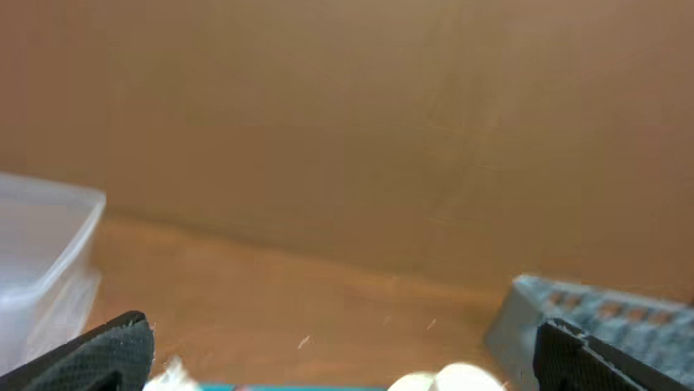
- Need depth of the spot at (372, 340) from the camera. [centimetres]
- 49.5 cm
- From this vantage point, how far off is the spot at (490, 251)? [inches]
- 28.8 in
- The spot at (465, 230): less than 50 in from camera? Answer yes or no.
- Yes
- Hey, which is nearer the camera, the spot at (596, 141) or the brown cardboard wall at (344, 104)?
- The brown cardboard wall at (344, 104)
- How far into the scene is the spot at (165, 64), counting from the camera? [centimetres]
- 53.0 cm
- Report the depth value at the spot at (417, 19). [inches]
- 22.4 in
